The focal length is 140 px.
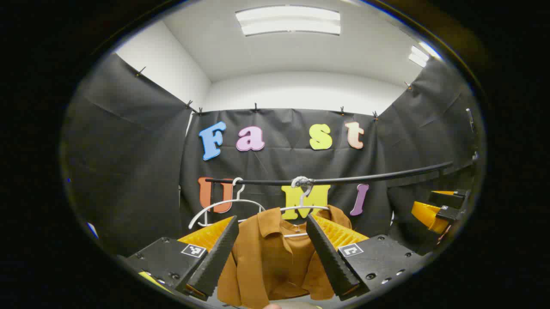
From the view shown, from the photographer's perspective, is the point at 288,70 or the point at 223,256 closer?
the point at 223,256

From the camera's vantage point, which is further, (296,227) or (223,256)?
(296,227)

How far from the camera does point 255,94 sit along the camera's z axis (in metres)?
1.867

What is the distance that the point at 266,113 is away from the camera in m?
1.138

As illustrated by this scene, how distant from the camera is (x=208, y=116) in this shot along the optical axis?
3.798 feet

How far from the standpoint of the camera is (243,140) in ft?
3.407

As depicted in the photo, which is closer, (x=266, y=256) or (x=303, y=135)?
(x=266, y=256)

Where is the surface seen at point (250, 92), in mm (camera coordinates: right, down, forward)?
(-419, -1135, 1899)

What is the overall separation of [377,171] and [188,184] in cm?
145.6

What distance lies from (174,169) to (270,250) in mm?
1012

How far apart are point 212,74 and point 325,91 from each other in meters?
2.123

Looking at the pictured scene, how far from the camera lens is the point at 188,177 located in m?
0.929

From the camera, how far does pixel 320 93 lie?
1.664 metres

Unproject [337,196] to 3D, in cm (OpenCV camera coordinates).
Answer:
(40.4, 30.6, 85.5)

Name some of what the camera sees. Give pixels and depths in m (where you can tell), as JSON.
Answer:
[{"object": "black rail", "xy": [334, 180], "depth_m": 0.316}, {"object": "brown shirt", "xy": [275, 253], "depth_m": 0.266}, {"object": "white hanger", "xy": [301, 206]}]

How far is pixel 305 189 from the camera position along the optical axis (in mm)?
892

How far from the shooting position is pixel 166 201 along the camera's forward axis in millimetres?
718

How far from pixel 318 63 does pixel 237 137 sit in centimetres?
202.3
